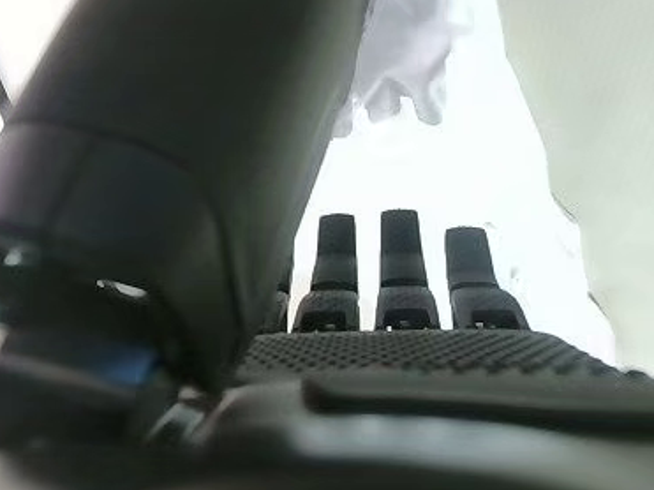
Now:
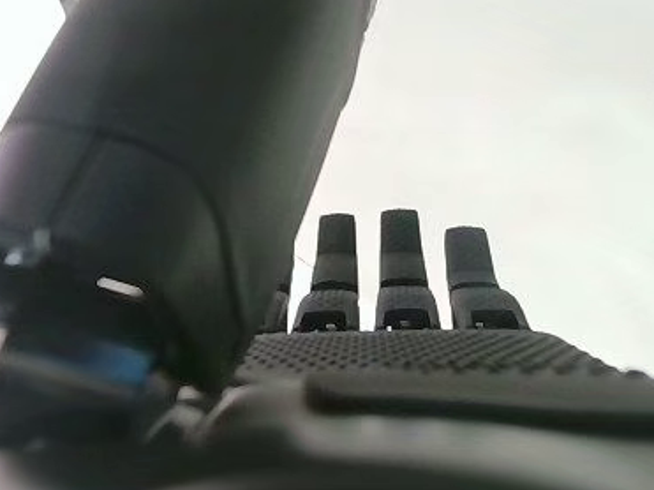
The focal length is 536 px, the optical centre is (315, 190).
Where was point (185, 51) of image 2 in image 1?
on the gripper
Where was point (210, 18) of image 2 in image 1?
on the gripper
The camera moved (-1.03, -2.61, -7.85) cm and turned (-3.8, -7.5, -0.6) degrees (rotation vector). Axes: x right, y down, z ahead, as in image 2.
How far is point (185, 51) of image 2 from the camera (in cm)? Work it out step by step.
Same point in image 1: it moves with the camera, so can't triangulate
Depth ≈ 5.8 cm
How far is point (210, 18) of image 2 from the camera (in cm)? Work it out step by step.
Same point in image 1: it moves with the camera, so can't triangulate
Depth ≈ 6.1 cm
